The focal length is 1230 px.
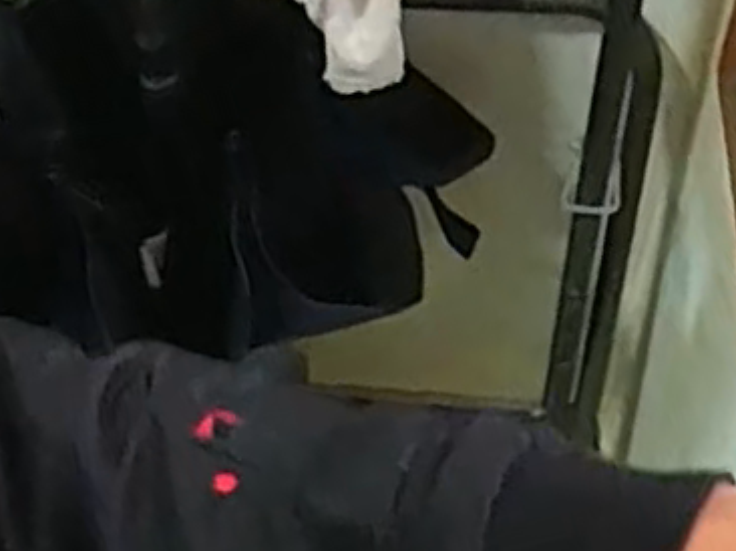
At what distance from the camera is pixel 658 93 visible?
1.045 metres

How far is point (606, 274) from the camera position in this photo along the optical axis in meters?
1.095

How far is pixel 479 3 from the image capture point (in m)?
1.001

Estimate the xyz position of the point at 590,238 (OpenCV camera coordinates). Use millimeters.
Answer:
(189, -33, 1059)

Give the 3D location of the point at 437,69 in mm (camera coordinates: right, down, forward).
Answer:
(60, -182, 1074)

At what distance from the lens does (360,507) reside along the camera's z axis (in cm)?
31.0

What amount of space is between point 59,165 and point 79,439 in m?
0.753

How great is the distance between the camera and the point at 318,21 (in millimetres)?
905

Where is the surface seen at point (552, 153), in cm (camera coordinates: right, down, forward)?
(17.4, -11.6, 117.0)

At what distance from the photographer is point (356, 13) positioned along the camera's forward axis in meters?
0.866

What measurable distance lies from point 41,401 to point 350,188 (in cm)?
74.6

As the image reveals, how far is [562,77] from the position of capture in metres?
1.066

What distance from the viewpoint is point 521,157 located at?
46.21 inches

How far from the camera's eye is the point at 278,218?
3.628ft

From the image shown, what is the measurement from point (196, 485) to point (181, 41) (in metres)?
0.704
